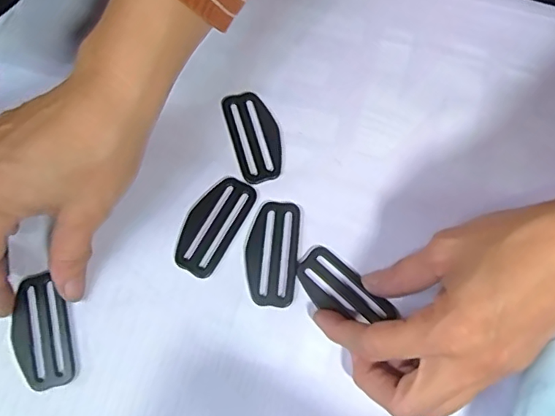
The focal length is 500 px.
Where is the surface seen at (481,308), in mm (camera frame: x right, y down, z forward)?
(85, 42, 203)

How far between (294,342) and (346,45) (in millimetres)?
194

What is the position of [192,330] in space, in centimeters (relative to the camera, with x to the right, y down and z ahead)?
(-4.5, 6.6, 27.0)

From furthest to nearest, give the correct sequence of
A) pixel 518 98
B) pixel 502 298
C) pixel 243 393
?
pixel 518 98 > pixel 243 393 > pixel 502 298

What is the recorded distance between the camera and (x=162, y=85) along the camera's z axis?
24.3cm

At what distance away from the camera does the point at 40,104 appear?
0.780ft

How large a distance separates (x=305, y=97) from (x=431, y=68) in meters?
0.09

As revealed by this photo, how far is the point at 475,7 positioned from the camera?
338 mm

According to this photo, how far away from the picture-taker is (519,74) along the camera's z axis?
32.1 centimetres

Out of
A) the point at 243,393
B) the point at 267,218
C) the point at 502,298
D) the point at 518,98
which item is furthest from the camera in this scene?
the point at 518,98

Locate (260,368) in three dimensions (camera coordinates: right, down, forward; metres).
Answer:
(-0.009, 0.086, 0.266)

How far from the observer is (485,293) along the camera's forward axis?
20.4 cm

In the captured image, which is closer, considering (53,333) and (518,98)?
(53,333)

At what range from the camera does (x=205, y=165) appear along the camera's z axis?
0.30 m

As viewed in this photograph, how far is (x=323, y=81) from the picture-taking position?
320 millimetres

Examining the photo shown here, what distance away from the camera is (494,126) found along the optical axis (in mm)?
311

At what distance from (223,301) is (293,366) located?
0.05m

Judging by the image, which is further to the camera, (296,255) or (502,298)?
(296,255)

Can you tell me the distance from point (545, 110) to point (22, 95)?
332 millimetres

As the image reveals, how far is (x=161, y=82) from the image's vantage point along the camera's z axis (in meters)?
0.24

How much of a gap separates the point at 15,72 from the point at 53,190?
13.9 centimetres

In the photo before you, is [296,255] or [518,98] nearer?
[296,255]
